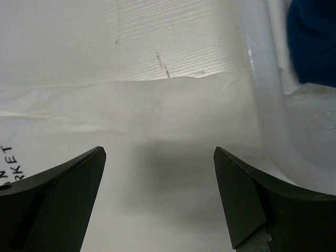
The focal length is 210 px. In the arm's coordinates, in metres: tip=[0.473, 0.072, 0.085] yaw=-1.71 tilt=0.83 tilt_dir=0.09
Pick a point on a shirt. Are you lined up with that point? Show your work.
Shirt: pixel (317, 44)
Going straight down, the gripper lands at: (178, 139)
Offset right in the image: about 0.098 m
Offset up in the image: about 0.070 m
Image right, in the arm's axes = (cos(yaw), sin(yaw)) = (cos(-1.71), sin(-1.71)) = (-0.139, -0.990)
Image up, in the arm's axes = (-sin(yaw), cos(yaw)) = (0.990, -0.139)
Move = offset right * image right + offset up * image up = 0.098 * (-0.139, -0.990) + 0.070 * (0.990, -0.139) = (0.056, -0.107) m
Goal = tip + move = (0.473, 0.072) + (0.056, -0.107) = (0.529, -0.035) m
Distance to move = sqrt(0.056^2 + (-0.107)^2) = 0.121 m
Lined up (within 0.02 m)? 0.121 >= 0.02, so no
